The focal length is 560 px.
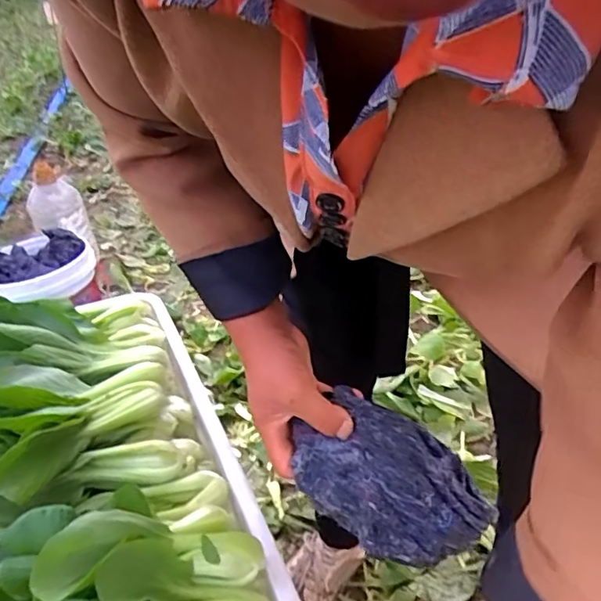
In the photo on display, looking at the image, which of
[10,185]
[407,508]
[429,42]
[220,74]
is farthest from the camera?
[10,185]

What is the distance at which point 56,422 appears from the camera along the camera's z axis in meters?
0.484

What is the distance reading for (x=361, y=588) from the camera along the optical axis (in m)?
0.822

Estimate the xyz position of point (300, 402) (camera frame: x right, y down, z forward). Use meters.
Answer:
(0.000, 0.073, 0.401)

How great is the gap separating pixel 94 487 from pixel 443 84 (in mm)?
454

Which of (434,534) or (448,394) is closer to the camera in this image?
(434,534)

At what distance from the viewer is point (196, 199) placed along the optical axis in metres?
0.400

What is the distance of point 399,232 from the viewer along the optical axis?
0.938 feet

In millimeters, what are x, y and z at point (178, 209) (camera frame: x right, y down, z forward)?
(-89, -67, 409)

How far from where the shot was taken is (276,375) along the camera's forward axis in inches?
15.90

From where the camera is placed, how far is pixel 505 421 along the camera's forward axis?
2.004 feet

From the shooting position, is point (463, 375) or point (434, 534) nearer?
point (434, 534)

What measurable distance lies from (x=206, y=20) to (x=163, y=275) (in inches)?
55.31

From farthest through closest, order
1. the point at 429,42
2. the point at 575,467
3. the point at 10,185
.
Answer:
the point at 10,185
the point at 575,467
the point at 429,42

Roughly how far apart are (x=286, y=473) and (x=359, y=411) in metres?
0.073

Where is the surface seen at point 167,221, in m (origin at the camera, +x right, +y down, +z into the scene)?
(-0.099, -0.059, 0.417)

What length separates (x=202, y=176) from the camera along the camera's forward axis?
0.396m

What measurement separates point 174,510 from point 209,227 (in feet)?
0.866

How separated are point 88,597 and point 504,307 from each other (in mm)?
358

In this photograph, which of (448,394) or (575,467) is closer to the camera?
(575,467)

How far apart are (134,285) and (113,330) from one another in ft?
2.845

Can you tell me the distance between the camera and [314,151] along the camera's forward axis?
249 mm

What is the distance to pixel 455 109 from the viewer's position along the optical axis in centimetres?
20.8
